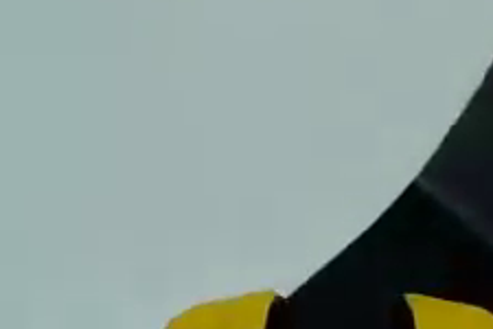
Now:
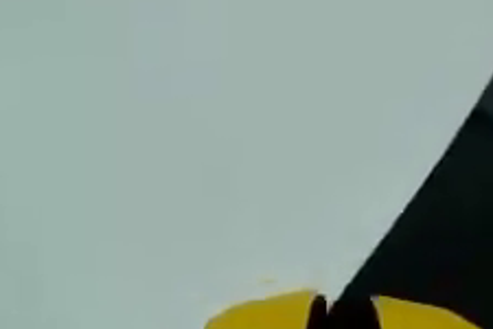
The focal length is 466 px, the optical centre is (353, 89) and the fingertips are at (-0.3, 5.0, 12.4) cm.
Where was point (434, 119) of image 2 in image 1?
[365, 190]
